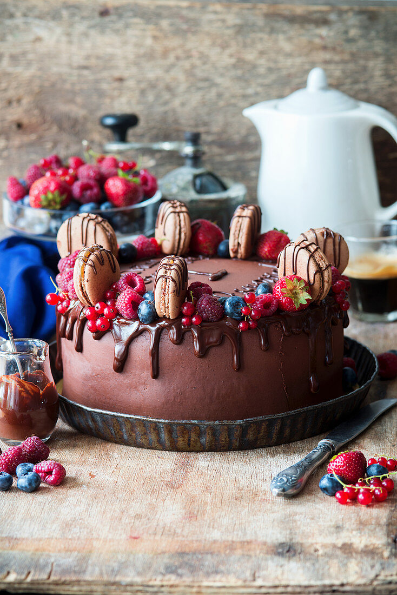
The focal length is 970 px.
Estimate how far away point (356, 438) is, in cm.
68.4
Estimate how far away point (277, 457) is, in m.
0.657
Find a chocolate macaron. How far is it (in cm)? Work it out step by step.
Position in the image: (94, 273)
Edges: (87, 305), (101, 245)
Size in the image = sqrt((101 - 87)^2 + (305 - 245)^2) = 62 px
True size: about 4.1 cm
Distance = focal length * true size / size in the image = 970 * 4.1 / 62 = 64.1 cm
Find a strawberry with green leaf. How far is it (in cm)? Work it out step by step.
Position in the image: (292, 293)
Edges: (278, 279), (306, 307)
Size in the image = sqrt((306 - 278)^2 + (307 - 279)^2) = 40 px
True size: about 2.6 cm
Distance = focal length * true size / size in the image = 970 * 2.6 / 40 = 63.0 cm
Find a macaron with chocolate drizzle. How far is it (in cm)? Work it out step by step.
Position in the image: (170, 286)
Edges: (166, 317), (174, 255)
Size in the image = sqrt((174 - 166)^2 + (317 - 255)^2) = 63 px
True size: about 4.2 cm
Distance = focal length * true size / size in the image = 970 * 4.2 / 63 = 64.7 cm
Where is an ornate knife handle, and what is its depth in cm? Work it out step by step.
Position in the image: (300, 470)
Edges: (273, 495), (332, 443)
Size in the image = sqrt((332 - 273)^2 + (495 - 443)^2) = 79 px
True size: about 5.0 cm
Distance = focal length * true size / size in the image = 970 * 5.0 / 79 = 61.4 cm
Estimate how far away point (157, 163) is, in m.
1.147
